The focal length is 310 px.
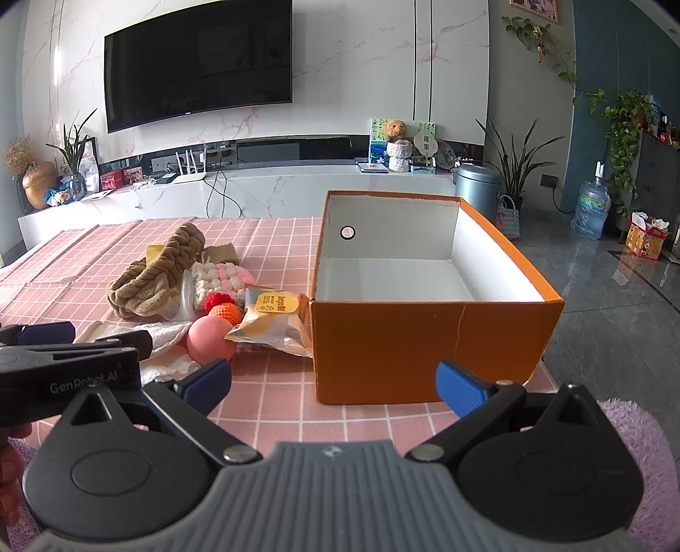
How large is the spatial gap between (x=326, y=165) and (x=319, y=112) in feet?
1.076

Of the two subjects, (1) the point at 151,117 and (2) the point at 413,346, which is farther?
(1) the point at 151,117

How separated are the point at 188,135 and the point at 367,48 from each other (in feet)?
3.918

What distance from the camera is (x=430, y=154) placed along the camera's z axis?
1.695 m

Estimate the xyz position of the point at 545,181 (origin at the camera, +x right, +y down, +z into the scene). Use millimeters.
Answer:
(1564, -780, 1893)

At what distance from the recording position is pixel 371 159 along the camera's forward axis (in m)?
1.792

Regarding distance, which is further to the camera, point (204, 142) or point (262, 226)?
point (204, 142)

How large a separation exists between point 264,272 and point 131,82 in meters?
1.857

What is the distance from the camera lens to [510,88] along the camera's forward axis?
1.556 metres

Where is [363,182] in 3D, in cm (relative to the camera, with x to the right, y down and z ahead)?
(15.1, -55.6, 163.5)

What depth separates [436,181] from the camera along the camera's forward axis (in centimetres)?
163.9

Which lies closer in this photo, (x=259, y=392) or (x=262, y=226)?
(x=259, y=392)

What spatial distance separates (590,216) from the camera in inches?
69.12

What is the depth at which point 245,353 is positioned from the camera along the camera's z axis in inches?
13.42

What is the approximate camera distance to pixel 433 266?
1.674 feet

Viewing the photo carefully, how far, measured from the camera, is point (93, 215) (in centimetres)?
159.7

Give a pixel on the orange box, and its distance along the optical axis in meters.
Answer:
[425,344], 0.241 meters

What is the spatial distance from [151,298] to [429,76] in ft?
6.249
